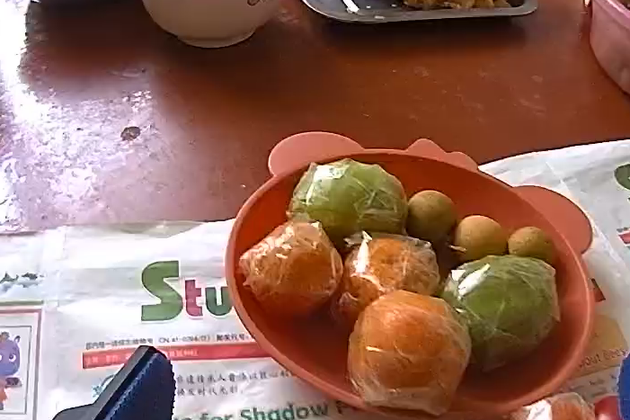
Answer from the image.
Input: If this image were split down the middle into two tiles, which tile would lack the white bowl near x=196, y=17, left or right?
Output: right
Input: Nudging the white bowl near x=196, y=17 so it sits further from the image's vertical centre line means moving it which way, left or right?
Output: left
